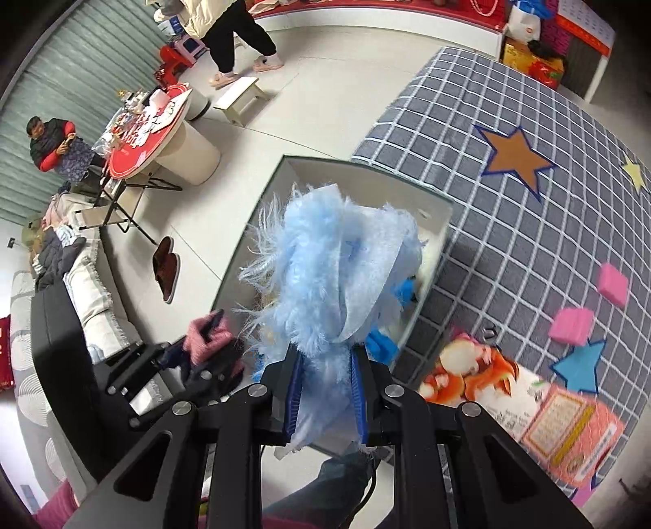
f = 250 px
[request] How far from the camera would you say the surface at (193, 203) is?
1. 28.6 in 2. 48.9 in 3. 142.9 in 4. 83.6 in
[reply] 2
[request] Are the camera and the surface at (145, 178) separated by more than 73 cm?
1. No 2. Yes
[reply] 2
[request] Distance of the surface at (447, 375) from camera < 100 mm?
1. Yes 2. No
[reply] 2
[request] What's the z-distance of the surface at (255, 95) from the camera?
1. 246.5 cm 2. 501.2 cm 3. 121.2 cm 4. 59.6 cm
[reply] 3
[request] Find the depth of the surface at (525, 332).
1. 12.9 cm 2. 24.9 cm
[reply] 2
